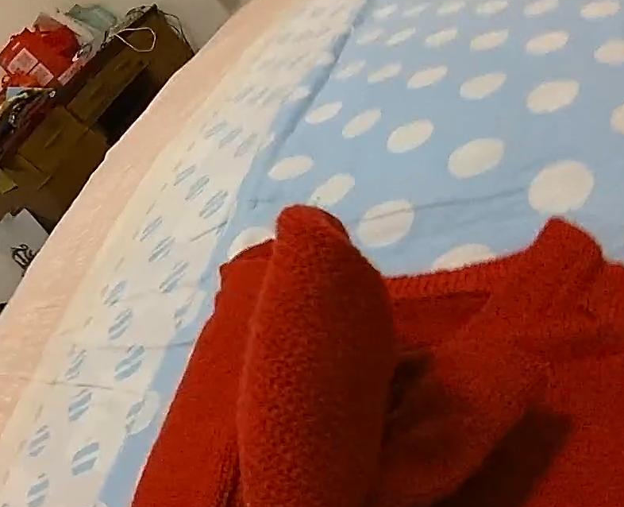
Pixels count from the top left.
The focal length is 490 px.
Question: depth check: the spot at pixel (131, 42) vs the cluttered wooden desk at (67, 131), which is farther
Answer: The spot at pixel (131, 42), I'd say.

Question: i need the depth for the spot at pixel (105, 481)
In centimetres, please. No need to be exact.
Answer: Depth: 24cm.

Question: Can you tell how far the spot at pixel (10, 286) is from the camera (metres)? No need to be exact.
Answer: 1.97m.

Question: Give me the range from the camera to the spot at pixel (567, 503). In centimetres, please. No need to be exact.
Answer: Roughly 10cm from the viewpoint.

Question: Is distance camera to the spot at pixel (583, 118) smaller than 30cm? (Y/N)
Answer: Y

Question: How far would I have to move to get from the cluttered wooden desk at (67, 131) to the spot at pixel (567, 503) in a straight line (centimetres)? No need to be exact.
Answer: approx 202cm

